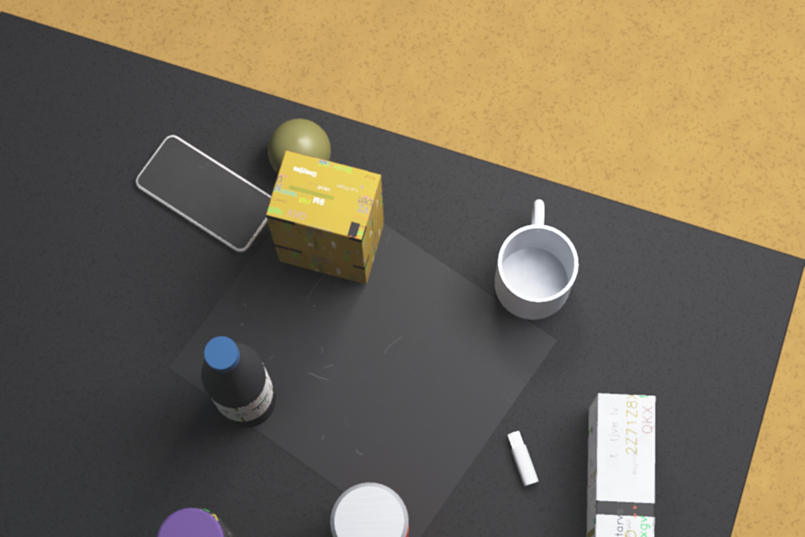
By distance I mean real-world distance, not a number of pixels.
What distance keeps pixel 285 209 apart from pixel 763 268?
1.712 ft

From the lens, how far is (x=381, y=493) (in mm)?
1498

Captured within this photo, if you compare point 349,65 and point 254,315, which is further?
point 349,65

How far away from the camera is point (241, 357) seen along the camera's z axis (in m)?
1.441

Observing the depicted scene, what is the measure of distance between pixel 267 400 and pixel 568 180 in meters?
1.228

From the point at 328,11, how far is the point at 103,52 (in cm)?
107.5

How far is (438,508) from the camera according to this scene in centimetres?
160.4

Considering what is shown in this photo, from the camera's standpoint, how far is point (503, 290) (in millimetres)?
1611

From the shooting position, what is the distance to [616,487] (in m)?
1.525

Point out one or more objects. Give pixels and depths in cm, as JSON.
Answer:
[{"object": "plug", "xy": [522, 460], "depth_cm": 160.4}, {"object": "box", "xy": [326, 216], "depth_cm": 150.9}]

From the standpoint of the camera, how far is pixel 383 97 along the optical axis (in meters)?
2.728

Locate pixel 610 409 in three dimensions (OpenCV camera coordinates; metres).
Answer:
(0.203, 0.139, 1.544)

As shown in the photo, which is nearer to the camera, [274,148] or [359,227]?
[359,227]

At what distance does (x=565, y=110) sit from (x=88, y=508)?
1.368m

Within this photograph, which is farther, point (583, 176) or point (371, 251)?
point (583, 176)

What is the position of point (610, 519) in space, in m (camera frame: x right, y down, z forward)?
(0.200, 0.242, 1.517)

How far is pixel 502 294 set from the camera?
1.628 meters

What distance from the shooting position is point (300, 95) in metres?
2.730
